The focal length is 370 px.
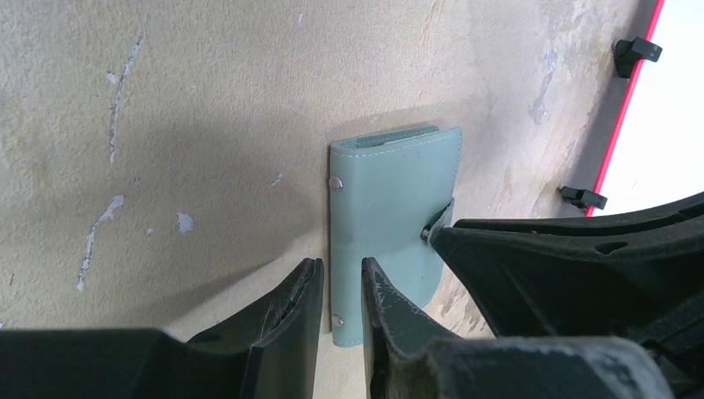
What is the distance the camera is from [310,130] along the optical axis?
0.486ft

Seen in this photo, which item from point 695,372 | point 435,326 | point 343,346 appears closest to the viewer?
point 435,326

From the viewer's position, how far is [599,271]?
11.8cm

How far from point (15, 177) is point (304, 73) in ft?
0.30

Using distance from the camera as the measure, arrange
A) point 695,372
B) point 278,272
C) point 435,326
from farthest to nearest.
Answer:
1. point 278,272
2. point 695,372
3. point 435,326

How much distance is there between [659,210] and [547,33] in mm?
179

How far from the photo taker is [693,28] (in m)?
0.35

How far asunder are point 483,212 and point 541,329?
0.14 meters

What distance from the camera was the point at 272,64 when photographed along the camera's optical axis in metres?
0.13

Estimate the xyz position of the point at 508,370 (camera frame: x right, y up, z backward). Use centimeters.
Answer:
(1.3, -1.4, -3.0)

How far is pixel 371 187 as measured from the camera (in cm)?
15.7

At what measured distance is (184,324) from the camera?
136mm

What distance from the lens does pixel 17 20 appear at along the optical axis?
85 millimetres

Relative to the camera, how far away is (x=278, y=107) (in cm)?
13.5

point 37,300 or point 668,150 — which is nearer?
point 37,300

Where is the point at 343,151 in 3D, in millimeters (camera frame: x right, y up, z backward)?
(-3, 19, -150)

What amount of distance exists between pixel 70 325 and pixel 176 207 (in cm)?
4.5

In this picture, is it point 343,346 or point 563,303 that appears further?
point 343,346

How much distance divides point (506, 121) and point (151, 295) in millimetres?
239

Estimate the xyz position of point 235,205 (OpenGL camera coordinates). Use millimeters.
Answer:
(-42, -2, -136)

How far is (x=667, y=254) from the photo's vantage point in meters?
0.10

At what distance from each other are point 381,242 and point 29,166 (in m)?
0.12

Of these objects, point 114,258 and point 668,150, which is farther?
point 668,150
